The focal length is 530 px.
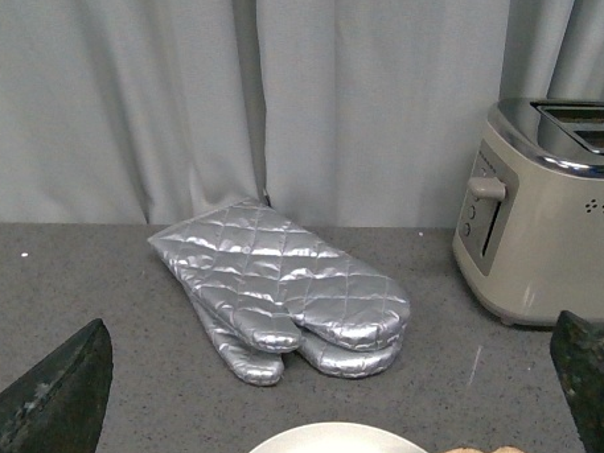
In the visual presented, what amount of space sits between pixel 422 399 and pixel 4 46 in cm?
54.4

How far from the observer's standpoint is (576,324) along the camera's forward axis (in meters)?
0.09

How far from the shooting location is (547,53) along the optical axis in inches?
22.57

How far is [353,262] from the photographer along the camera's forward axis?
54.7cm

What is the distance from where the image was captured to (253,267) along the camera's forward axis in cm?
54.7

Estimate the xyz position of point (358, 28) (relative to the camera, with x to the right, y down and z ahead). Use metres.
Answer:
(0.059, -0.206, 0.555)

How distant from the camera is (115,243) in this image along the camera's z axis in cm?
62.8

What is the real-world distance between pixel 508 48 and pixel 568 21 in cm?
6.7

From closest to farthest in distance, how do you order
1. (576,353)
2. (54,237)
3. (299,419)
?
(576,353), (299,419), (54,237)

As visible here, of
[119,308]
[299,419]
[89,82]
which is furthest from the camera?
[89,82]

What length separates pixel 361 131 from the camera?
0.62m

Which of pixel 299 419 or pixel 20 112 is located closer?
pixel 299 419

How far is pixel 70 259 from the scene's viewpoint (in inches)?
23.36

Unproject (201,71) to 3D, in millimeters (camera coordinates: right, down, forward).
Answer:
(-107, -165, 560)

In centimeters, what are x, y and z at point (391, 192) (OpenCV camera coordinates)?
(11.0, -4.2, 66.0)

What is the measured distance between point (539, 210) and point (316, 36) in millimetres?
275

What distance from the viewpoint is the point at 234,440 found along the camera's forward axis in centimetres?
40.6

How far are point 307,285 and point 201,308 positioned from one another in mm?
105

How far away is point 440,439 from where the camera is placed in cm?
42.2

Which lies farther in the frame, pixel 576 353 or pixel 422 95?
pixel 422 95

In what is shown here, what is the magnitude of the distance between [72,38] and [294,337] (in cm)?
38.7

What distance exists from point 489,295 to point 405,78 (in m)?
0.25

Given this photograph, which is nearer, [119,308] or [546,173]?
[546,173]
